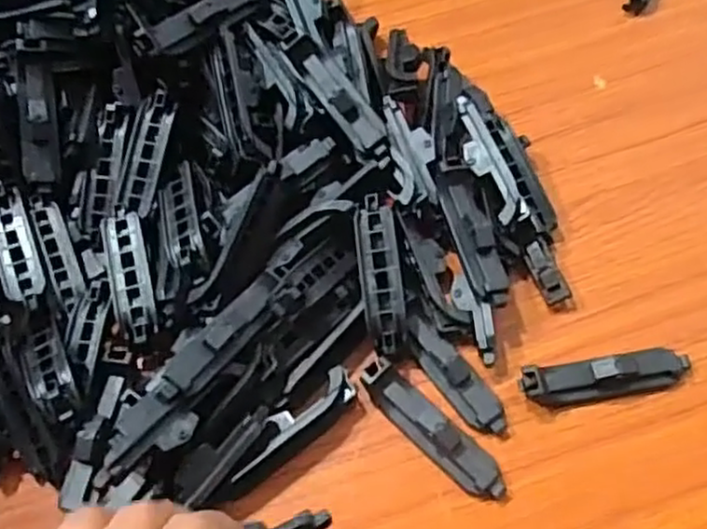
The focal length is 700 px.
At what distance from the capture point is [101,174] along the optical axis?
361 mm

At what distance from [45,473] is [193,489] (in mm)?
73

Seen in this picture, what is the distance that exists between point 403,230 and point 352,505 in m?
0.129

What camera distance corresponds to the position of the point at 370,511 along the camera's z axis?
293mm

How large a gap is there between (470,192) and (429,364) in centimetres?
8.6

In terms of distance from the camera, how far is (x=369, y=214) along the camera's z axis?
0.322m

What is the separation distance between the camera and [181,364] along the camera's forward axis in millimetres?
289

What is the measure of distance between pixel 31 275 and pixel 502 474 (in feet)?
0.765

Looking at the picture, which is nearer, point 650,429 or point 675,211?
point 650,429

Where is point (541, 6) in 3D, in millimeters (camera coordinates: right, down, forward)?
(115, -158, 430)

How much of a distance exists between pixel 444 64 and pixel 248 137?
12.3 cm

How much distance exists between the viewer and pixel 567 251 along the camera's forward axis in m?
0.346

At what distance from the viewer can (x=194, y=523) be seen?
231 millimetres

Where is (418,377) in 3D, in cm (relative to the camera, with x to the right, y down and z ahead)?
(3.0, 5.2, 32.0)

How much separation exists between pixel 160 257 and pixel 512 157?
179 millimetres

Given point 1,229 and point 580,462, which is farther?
point 1,229

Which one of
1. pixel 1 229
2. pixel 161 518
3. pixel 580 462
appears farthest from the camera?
pixel 1 229

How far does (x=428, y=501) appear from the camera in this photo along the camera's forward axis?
293 millimetres

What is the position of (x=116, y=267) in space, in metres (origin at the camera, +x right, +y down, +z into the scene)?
(-0.111, 0.002, 0.329)

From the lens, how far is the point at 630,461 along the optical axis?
0.296m

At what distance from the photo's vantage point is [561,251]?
1.135 feet

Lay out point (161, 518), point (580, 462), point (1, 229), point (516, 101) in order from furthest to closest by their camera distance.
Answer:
point (516, 101) > point (1, 229) > point (580, 462) > point (161, 518)

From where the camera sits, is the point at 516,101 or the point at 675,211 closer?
the point at 675,211
